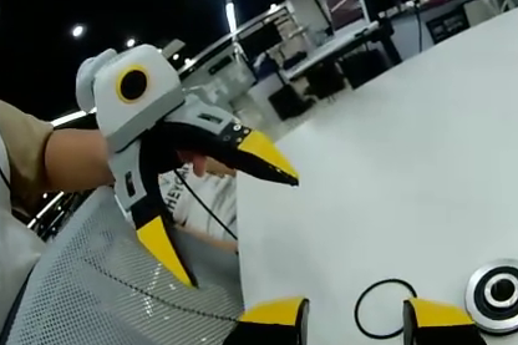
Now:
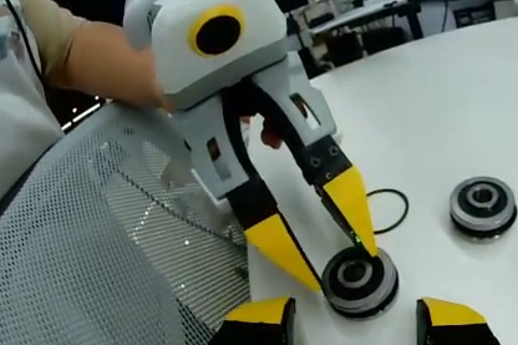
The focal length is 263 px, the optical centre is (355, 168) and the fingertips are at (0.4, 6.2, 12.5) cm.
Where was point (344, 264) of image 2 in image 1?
out of view
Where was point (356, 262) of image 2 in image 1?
out of view
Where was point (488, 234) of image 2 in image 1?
[513, 332]
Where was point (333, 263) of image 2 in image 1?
out of view
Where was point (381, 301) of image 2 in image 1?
out of view
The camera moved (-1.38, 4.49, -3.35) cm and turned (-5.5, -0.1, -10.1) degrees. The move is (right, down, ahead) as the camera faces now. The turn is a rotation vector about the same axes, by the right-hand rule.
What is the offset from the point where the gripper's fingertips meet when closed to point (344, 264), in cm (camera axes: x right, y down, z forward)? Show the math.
Match in image 1: out of view, so can't triangulate
Depth ≈ 13.9 cm
Right of the camera ≈ -0.6 cm
Down from the camera ≈ 5.3 cm
From the fingertips = (right, down, depth) − fingertips = (-0.6, 5.3, 13.9) − (0.4, 6.2, 12.5) = (-1.0, -0.9, 1.4) cm
Between the fingers? maybe
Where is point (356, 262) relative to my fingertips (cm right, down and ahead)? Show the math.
Match in image 1: out of view, so can't triangulate
Depth ≈ 13.8 cm
Right of the camera ≈ 0.1 cm
Down from the camera ≈ 5.1 cm
From the fingertips = (right, down, depth) − fingertips = (0.1, 5.1, 13.8) − (0.4, 6.2, 12.5) = (-0.3, -1.1, 1.3) cm
Between the fingers? maybe
